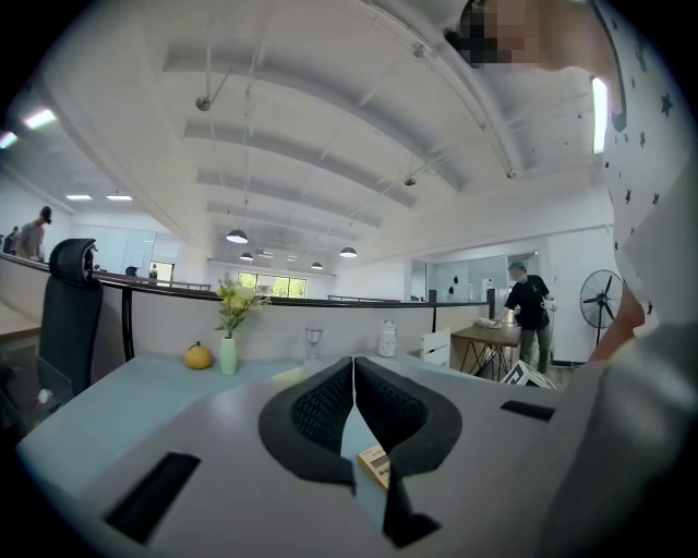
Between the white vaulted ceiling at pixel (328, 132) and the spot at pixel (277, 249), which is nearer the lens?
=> Of the spot at pixel (277, 249) and the white vaulted ceiling at pixel (328, 132), nearest the camera position is the white vaulted ceiling at pixel (328, 132).
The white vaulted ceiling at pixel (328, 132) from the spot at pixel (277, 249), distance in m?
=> The spot at pixel (277, 249) lies at a distance from the white vaulted ceiling at pixel (328, 132) of about 4.31 m.
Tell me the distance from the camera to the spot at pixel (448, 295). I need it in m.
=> The range from the camera to the spot at pixel (448, 295) is 4.75 m.
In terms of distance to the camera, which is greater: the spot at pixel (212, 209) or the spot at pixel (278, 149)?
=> Seen from the camera, of the spot at pixel (212, 209) and the spot at pixel (278, 149) the further one is the spot at pixel (212, 209).
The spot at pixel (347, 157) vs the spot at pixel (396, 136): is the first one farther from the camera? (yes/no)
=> Yes.
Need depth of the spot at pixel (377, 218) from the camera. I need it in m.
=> The spot at pixel (377, 218) has a depth from the camera of 5.26 m.
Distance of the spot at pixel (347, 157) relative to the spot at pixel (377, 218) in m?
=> The distance from the spot at pixel (377, 218) to the spot at pixel (347, 157) is 2.57 m.
